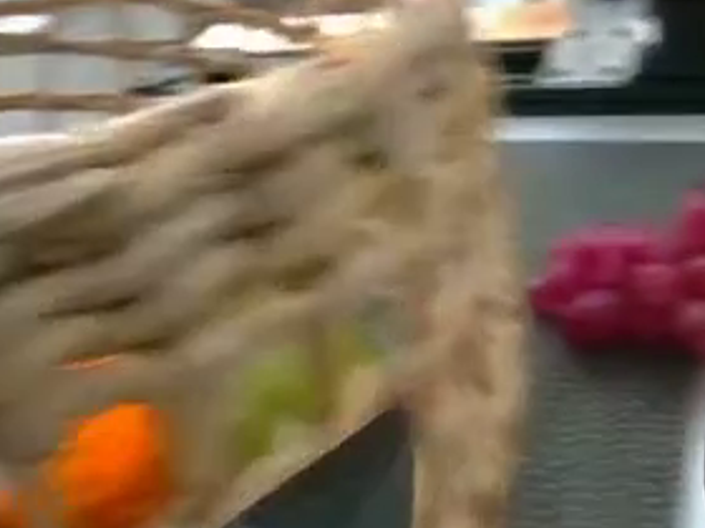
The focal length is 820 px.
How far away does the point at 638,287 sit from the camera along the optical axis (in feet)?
0.93

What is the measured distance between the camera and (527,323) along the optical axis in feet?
1.09

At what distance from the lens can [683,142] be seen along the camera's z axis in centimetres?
41.0

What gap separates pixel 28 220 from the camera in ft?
0.29

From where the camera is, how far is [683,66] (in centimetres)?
42.8

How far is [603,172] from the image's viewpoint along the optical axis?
0.41 m

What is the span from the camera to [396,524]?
0.09 metres

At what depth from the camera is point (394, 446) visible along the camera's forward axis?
9.3 cm

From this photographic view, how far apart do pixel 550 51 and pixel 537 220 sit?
0.16 metres

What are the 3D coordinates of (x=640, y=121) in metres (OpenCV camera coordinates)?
(0.159, -0.079, 0.435)

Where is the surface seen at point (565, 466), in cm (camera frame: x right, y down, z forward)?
(7.3, 7.0, 27.1)

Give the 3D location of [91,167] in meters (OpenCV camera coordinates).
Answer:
(-0.027, -0.010, 0.091)

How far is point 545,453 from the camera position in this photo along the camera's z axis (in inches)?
10.92
